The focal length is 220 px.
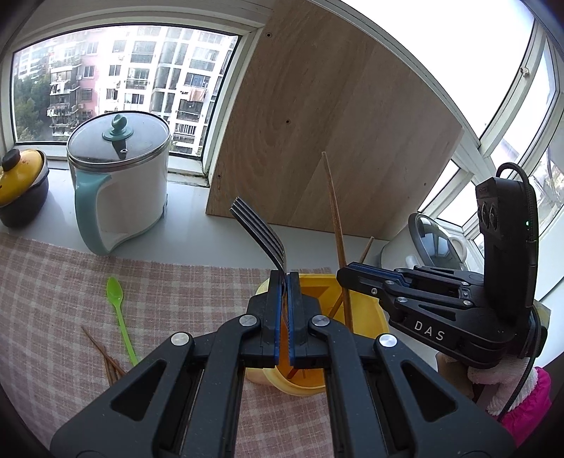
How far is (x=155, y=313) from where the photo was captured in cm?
23.6

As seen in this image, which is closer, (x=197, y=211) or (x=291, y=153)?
(x=291, y=153)

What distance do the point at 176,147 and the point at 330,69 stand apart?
353 mm

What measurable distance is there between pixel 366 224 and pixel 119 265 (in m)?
0.536

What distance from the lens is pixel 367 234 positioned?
1.818 feet

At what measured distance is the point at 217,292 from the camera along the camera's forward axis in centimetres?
29.9

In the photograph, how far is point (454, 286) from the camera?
0.125 metres

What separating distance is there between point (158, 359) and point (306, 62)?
0.357m

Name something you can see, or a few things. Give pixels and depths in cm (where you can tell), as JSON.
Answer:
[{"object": "metal fork", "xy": [261, 233]}, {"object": "wooden panel", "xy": [335, 134], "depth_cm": 34.8}, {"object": "yellow container", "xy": [367, 310], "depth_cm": 22.9}, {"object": "yellow-lidded dark pot", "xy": [21, 187]}, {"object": "green plastic spoon", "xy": [118, 307], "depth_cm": 20.9}]

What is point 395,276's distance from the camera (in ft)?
0.506

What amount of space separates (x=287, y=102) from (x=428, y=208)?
32.87 inches

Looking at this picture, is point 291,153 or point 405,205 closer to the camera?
point 291,153

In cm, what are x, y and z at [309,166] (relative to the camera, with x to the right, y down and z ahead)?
(4.7, -10.2, 38.0)

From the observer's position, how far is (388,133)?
1.202 ft

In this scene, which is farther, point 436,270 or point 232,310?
point 232,310

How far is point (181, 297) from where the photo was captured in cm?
27.0

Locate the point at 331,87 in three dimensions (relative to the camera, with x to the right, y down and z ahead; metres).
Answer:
(0.077, -0.214, 0.291)

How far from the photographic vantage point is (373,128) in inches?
13.92
